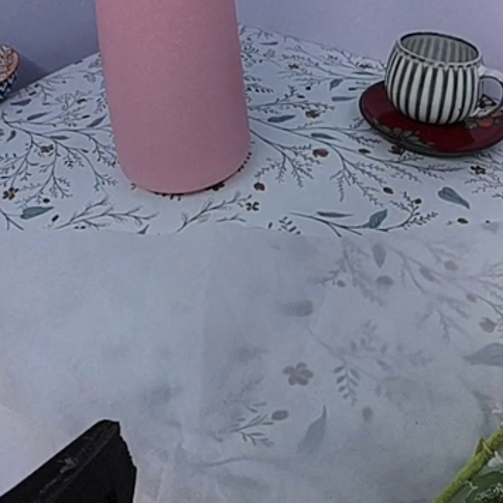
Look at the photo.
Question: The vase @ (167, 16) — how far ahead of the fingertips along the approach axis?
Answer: 263 millimeters.

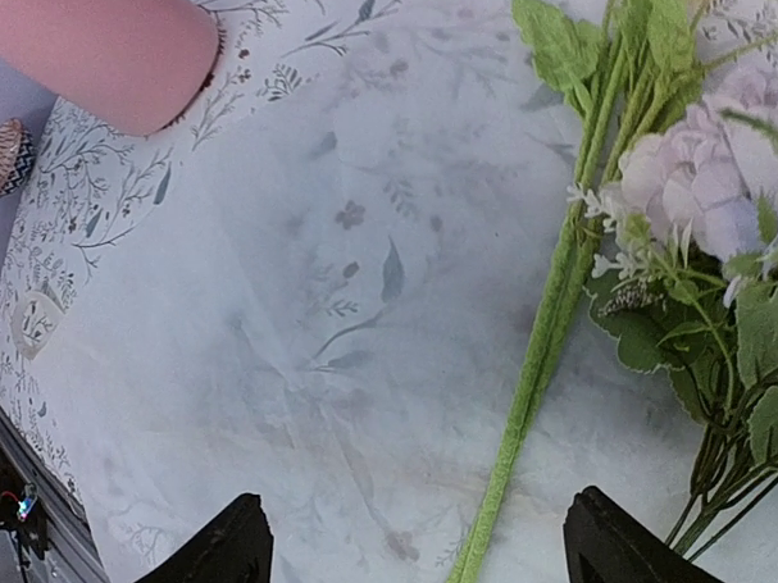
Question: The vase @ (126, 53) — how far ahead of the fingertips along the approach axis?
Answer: 207 millimeters.

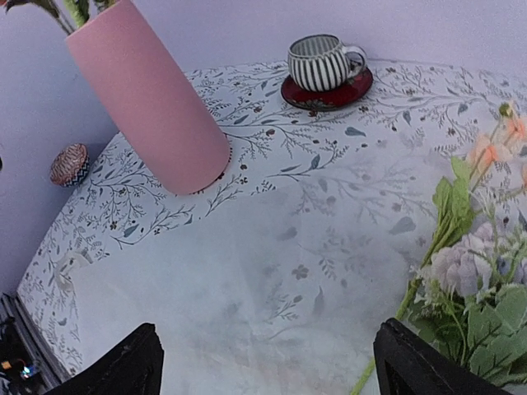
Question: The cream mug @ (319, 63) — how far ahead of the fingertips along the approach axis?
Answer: 367 millimeters.

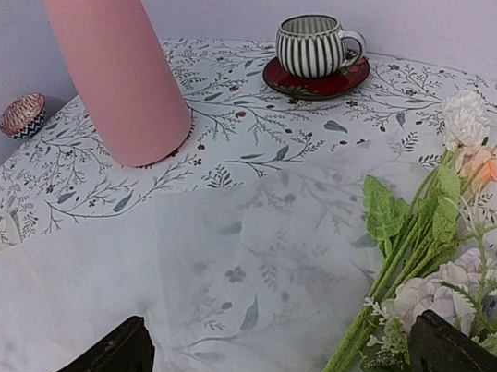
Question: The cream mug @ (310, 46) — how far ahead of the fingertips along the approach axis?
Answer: 360 millimeters.

